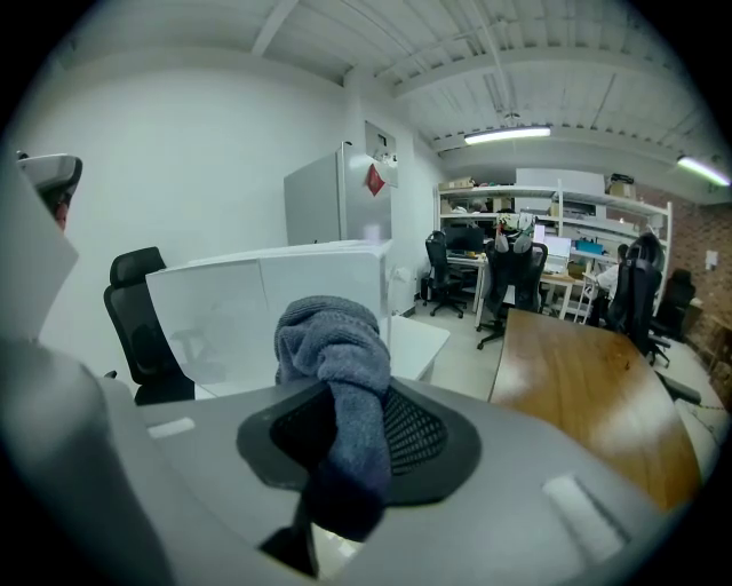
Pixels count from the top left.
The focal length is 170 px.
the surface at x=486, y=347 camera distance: 4.8 ft.
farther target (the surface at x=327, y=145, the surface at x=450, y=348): The surface at x=450, y=348.
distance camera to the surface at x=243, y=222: 3.1 ft.
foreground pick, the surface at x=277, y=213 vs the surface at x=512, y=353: The surface at x=512, y=353.
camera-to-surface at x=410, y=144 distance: 5.5 ft.
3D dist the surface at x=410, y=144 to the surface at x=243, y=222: 6.6 ft.
